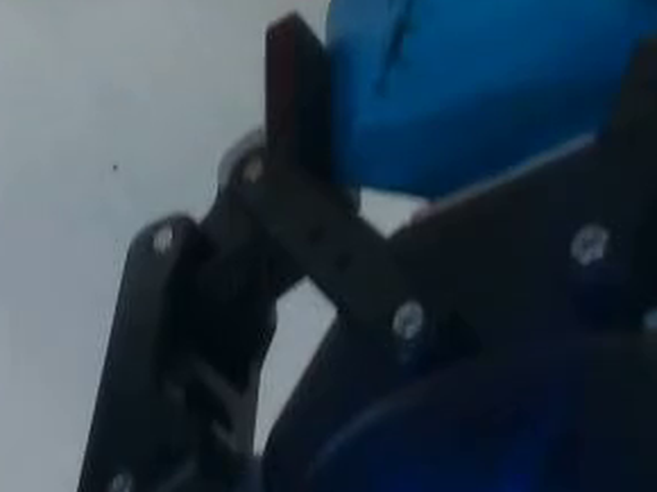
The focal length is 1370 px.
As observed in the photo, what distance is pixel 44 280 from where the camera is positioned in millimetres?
556

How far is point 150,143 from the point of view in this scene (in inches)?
19.90

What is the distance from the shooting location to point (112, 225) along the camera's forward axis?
53.3 centimetres

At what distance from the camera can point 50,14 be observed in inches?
18.57

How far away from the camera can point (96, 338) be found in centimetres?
57.7

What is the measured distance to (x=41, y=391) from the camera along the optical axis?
60.0 centimetres

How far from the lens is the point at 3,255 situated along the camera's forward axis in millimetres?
549

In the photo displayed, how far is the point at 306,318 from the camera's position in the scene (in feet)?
1.830

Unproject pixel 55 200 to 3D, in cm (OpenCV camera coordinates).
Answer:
(-10.5, -1.7, 52.8)

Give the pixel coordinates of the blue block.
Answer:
[488,19]
